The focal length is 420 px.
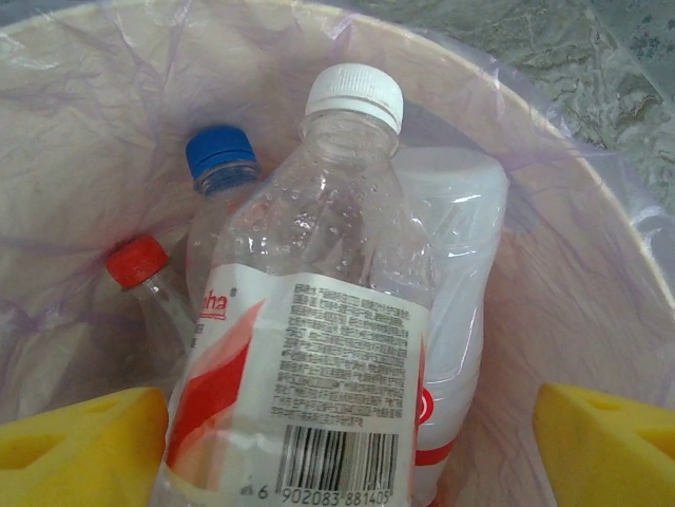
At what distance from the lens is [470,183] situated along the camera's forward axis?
0.150m

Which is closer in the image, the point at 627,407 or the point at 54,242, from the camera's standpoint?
the point at 627,407

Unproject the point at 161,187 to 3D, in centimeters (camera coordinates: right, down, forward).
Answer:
(-9.2, -3.4, 20.9)

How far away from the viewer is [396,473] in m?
0.086

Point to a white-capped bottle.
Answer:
(338, 263)

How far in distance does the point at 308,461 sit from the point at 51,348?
0.194 meters

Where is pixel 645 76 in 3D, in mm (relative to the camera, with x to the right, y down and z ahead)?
(413, -241, 557)

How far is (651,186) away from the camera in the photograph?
0.512 meters

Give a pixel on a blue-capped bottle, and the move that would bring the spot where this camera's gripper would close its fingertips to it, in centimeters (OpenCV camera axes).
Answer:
(222, 158), offset (-5.4, -7.7, 8.7)

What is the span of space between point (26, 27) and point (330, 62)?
9.0cm

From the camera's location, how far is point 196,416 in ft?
0.259

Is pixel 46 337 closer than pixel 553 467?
No

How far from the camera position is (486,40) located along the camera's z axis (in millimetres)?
525

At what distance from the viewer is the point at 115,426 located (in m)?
0.075

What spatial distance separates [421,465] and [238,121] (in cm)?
17.8

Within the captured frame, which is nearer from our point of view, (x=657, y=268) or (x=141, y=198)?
(x=657, y=268)

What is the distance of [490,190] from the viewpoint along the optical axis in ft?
0.498

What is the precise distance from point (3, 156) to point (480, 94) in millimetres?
161

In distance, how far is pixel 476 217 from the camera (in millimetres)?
153
